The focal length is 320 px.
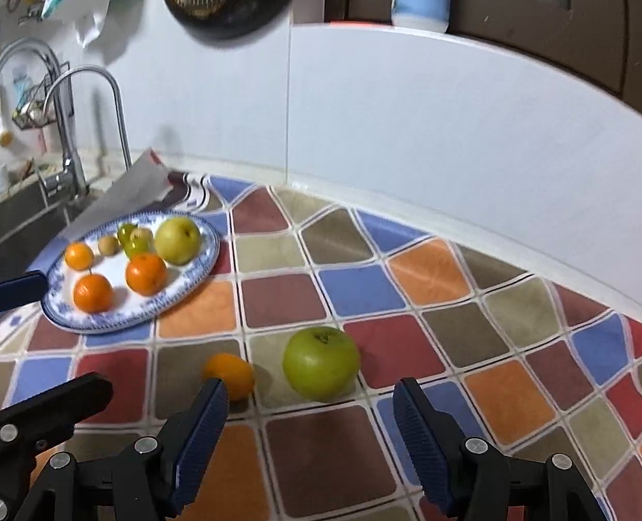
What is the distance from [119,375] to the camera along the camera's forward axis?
0.651 ft

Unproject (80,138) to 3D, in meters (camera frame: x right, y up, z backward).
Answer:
(-0.616, 0.341, -0.609)

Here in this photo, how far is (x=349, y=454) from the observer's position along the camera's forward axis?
0.170m

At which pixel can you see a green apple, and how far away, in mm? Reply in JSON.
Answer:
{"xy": [321, 362], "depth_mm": 182}

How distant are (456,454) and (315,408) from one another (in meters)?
0.144

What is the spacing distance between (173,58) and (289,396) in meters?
0.480

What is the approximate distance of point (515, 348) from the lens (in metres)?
0.248

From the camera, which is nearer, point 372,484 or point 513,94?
point 372,484

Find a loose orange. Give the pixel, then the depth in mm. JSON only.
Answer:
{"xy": [231, 374], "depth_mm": 186}

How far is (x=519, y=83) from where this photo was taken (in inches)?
8.47

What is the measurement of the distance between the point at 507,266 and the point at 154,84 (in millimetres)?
560

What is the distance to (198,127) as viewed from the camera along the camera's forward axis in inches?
16.55

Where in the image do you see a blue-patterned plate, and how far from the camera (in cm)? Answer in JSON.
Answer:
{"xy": [202, 271], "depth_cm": 29.2}

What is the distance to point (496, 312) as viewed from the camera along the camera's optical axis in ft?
0.919

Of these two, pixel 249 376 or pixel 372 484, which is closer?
pixel 372 484

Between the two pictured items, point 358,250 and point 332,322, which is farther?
point 358,250

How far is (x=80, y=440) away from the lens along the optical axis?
0.148m

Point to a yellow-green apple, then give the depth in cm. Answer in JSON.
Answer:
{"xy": [177, 240], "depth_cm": 29.4}

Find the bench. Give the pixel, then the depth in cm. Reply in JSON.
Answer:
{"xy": [357, 292], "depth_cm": 29.8}

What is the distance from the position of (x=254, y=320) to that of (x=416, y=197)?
0.209 metres

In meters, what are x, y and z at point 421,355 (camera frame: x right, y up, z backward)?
(0.082, -0.075, -0.240)

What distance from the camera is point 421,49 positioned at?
9.63 inches
